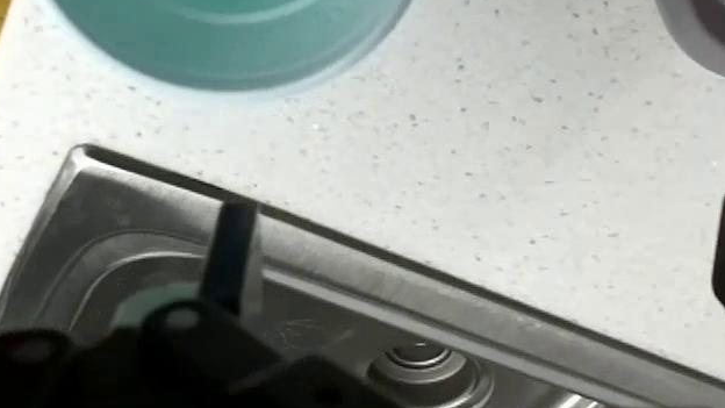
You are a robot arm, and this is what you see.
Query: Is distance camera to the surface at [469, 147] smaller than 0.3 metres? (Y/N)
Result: N
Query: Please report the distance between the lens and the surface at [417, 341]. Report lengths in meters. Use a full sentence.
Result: The surface at [417, 341] appears at a camera distance of 0.438 metres.
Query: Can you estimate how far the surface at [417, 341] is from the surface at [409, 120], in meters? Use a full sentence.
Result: As the crow flies, the surface at [409, 120] to the surface at [417, 341] is 0.134 metres.
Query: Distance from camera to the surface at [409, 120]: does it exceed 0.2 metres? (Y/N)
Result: Y
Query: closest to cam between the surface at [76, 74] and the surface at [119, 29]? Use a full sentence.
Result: From the camera's viewpoint, the closer of the surface at [76, 74] and the surface at [119, 29] is the surface at [119, 29].
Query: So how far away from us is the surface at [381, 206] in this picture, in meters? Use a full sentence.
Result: From the viewpoint of this photo, the surface at [381, 206] is 0.387 metres away.
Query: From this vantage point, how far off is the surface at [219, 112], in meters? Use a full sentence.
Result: The surface at [219, 112] lies at roughly 0.351 metres from the camera.
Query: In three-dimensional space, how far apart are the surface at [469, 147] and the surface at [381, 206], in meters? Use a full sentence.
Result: The distance from the surface at [469, 147] to the surface at [381, 206] is 0.050 metres.
